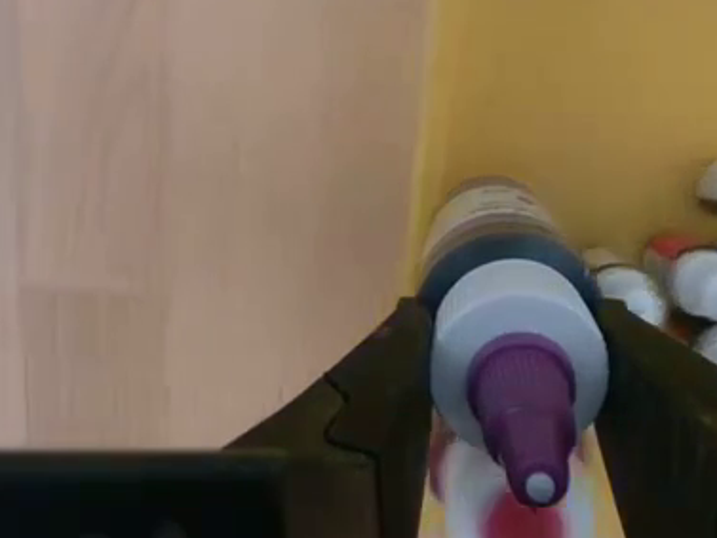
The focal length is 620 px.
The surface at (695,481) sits 0.059 m from the camera.
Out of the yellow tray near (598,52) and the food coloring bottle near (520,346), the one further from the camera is the yellow tray.
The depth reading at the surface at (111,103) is 0.194 m.
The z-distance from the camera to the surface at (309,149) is 0.192 m.
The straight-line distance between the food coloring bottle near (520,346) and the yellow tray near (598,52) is 0.131 m.
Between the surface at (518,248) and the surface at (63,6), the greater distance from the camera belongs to the surface at (63,6).
